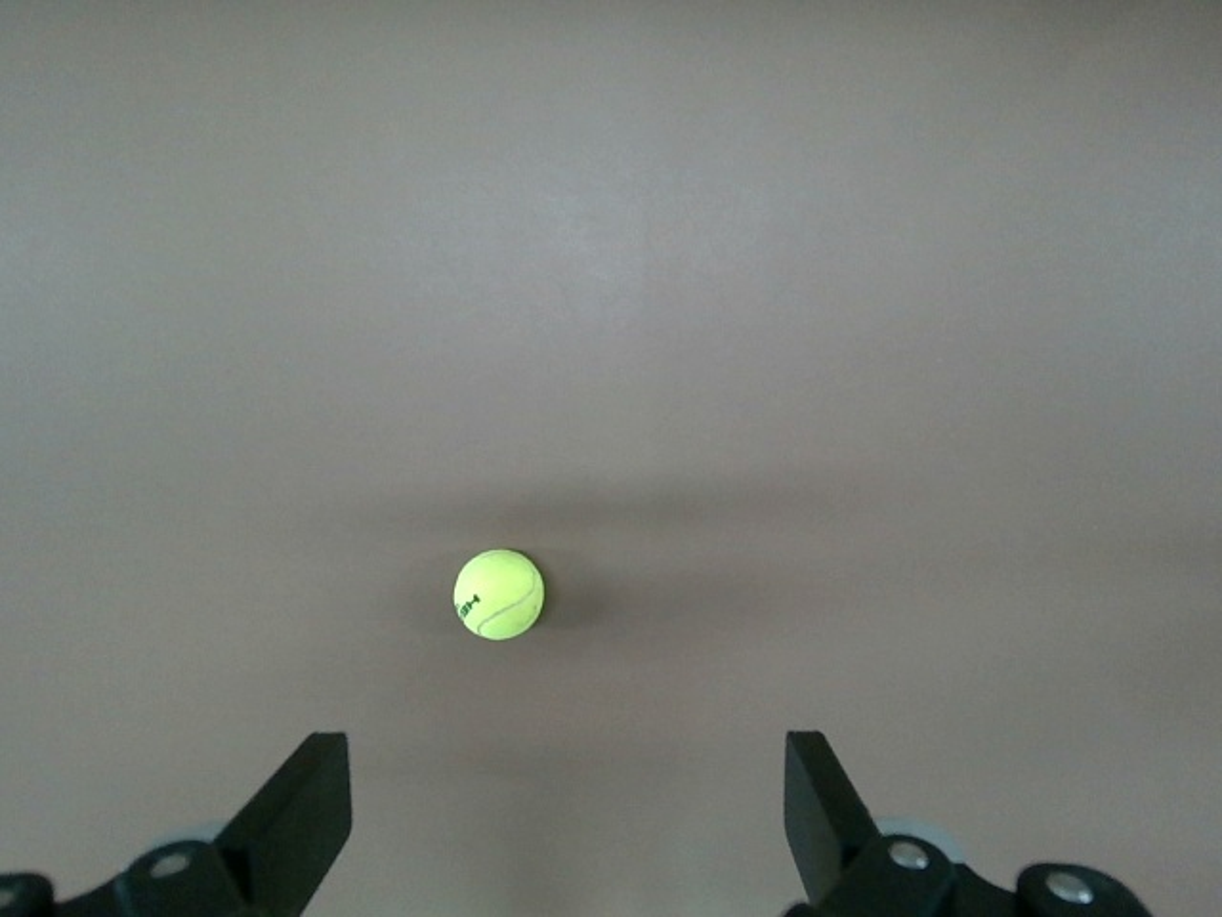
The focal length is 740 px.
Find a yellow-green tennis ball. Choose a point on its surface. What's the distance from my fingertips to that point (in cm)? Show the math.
Where the fingertips would meet: at (570, 746), depth: about 16.4 cm
Yellow-green tennis ball: at (499, 591), depth: about 53.3 cm
Ahead = object depth - fingertip depth = 53.3 - 16.4 = 36.9 cm
Right of the fingertips: about -7.4 cm
Down from the fingertips: about 2.7 cm
Straight-line distance = sqrt(ahead^2 + right^2 + down^2) = sqrt(36.9^2 + (-7.4)^2 + 2.7^2) = 37.7 cm
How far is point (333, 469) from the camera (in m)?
0.573
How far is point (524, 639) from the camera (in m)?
0.597
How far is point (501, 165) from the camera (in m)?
0.535
